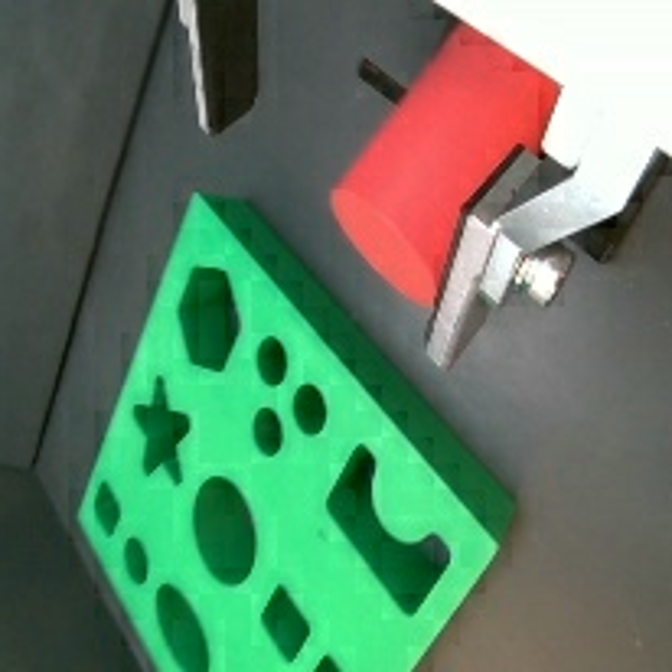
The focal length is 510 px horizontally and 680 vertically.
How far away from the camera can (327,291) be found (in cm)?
33.1

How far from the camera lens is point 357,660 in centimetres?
28.2

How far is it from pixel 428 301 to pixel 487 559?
10.7 centimetres

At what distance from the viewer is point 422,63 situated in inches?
11.53

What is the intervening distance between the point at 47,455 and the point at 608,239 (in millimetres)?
505

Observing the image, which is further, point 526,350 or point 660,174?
point 526,350

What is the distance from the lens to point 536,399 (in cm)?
27.8

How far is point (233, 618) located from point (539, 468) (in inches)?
7.67

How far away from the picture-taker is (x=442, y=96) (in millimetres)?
194

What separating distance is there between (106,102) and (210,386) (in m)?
0.21

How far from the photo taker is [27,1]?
346mm

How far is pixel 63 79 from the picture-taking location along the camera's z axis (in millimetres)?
373

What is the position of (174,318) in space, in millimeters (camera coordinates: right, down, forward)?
(-107, -9, 330)

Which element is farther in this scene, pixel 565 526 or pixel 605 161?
pixel 565 526

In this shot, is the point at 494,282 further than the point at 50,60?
No

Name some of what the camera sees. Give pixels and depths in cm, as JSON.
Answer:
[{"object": "peg", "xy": [442, 158], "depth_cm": 18.5}]

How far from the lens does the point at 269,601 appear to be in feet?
1.02

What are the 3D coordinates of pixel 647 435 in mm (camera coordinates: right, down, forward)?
(148, 35, 256)
